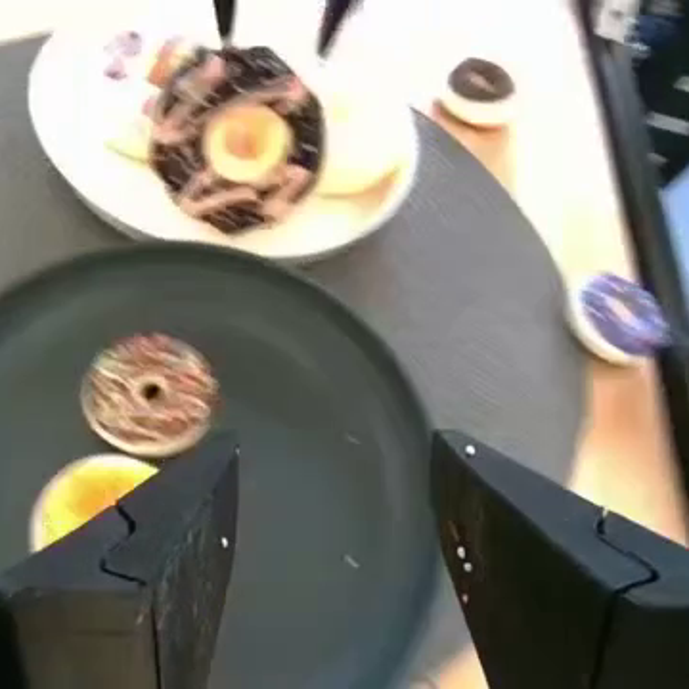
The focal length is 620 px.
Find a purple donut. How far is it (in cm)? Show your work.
Position in the image: (624, 314)
Edge pixels: (590, 279), (657, 346)
Apparent size = sqrt((657 - 590)^2 + (346 - 279)^2) = 95 px
True size: about 4.4 cm
Distance = focal length * true size / apparent size = 620 * 4.4 / 95 = 28.7 cm
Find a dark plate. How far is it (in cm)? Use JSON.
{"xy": [322, 410], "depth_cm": 25.8}
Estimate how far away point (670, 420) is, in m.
0.307
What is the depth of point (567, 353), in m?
0.310
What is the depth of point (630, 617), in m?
0.055
